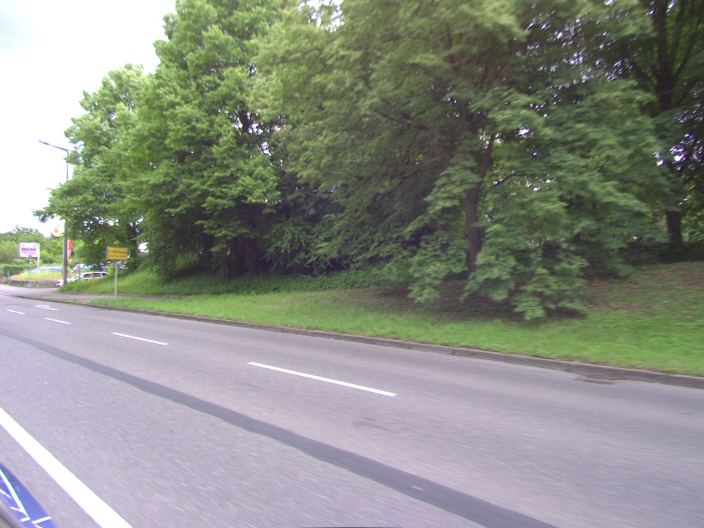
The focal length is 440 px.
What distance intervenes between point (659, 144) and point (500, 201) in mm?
3500

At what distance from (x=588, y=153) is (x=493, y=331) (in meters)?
4.46

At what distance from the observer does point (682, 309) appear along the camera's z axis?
9388 millimetres

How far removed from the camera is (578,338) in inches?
339

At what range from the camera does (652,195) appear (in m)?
11.3

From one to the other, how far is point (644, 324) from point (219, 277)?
75.0 feet

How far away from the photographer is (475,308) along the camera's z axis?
38.8 ft

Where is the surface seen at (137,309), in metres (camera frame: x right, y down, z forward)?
(-8.77, 1.79, 18.02)

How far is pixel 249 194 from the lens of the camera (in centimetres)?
1993

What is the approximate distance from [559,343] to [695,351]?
6.69 feet

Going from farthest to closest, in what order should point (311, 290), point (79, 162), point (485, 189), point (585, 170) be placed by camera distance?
point (79, 162) > point (311, 290) > point (485, 189) > point (585, 170)

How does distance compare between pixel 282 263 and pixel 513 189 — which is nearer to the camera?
pixel 513 189

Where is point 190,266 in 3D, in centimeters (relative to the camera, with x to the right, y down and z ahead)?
(-1171, 20, 3192)

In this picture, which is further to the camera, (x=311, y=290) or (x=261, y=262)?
(x=261, y=262)

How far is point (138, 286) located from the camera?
29092mm

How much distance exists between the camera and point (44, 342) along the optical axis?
31.1 feet

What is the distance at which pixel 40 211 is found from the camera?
1205 inches

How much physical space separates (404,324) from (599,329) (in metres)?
4.09

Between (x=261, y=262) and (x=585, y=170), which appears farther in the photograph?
(x=261, y=262)

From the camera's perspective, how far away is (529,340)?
26.8 feet

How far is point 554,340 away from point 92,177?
31597 mm

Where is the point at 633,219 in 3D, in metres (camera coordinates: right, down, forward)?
(7.34, -1.12, 11.42)

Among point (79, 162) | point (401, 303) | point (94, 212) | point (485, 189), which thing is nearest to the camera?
point (485, 189)
